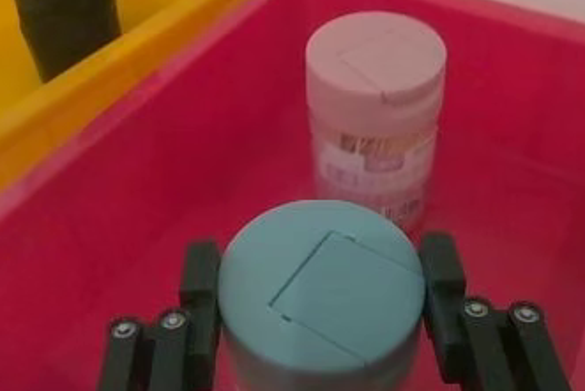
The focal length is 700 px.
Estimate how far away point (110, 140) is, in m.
0.24
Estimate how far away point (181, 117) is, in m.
0.27
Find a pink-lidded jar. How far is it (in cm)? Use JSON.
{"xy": [373, 62], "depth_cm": 23.7}
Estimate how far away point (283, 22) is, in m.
0.31
